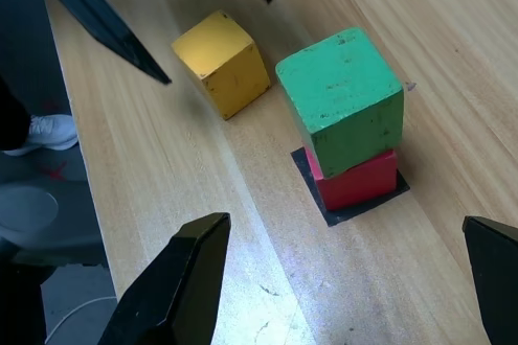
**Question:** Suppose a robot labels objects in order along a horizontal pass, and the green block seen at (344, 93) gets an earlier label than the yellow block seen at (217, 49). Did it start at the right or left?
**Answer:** Right

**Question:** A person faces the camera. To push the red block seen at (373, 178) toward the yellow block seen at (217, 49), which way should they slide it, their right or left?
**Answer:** Right

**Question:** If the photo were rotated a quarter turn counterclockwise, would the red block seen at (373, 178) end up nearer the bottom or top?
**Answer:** Top

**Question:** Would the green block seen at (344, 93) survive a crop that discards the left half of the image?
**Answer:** Yes

